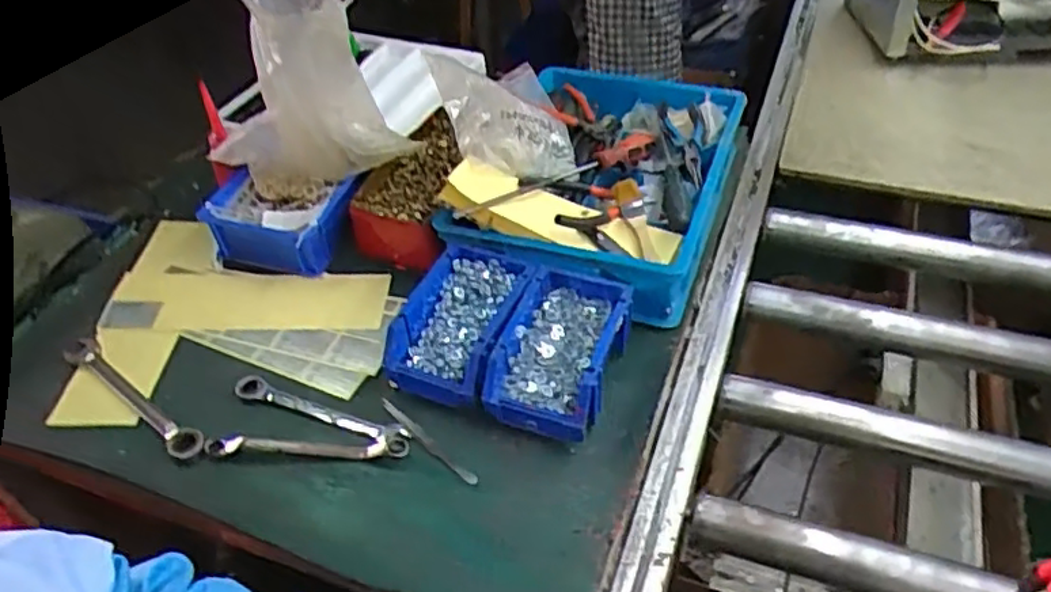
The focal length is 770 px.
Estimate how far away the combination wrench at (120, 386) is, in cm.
76.6
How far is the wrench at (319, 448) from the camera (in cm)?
71.3
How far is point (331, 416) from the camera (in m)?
0.74
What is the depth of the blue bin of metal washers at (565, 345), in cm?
73.3
